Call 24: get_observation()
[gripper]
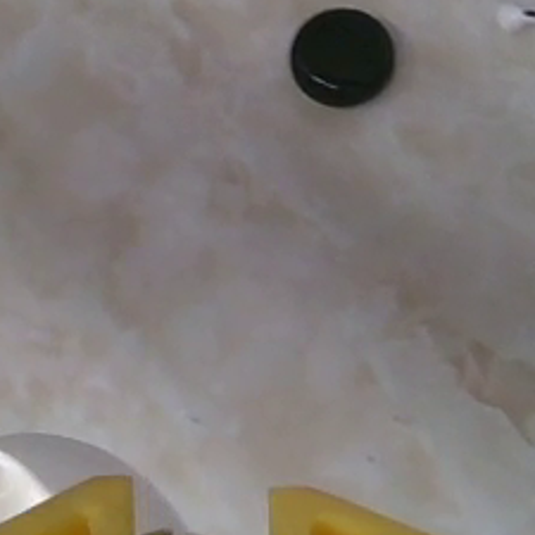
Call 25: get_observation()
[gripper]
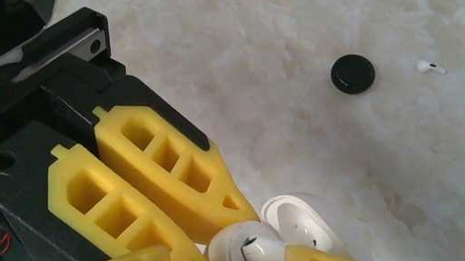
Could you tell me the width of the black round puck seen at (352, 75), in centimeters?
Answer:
The black round puck seen at (352, 75): about 5.0 centimeters.
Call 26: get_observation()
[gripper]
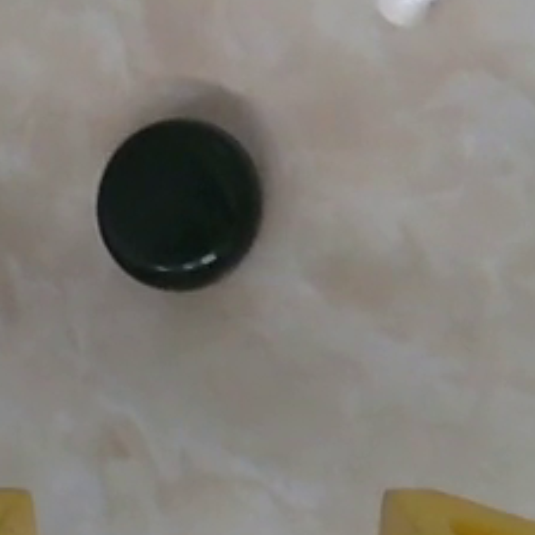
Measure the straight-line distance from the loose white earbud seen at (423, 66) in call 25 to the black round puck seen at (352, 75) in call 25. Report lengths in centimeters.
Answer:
That's roughly 8.9 centimeters.
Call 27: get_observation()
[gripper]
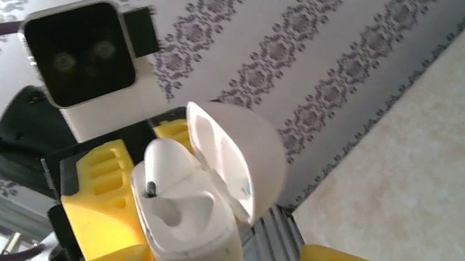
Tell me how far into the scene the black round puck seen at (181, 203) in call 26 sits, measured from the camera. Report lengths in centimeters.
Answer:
The camera is 26.1 centimeters from the black round puck seen at (181, 203) in call 26.
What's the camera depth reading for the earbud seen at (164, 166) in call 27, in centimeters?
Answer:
I'd say 9.1 centimeters.
